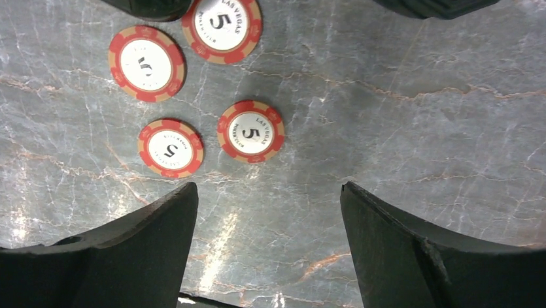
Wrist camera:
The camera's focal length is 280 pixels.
Distance of point (365, 97) from the lens?
1. 0.081 m
2. 0.040 m
3. 0.161 m
4. 0.020 m
-> 3.
Are the camera and point (225, 132) separated by more than 0.3 m?
1. No
2. Yes
-> 1.
Need depth of point (239, 213) from the camera.
1. 0.364 m
2. 0.671 m
3. 0.198 m
-> 3.
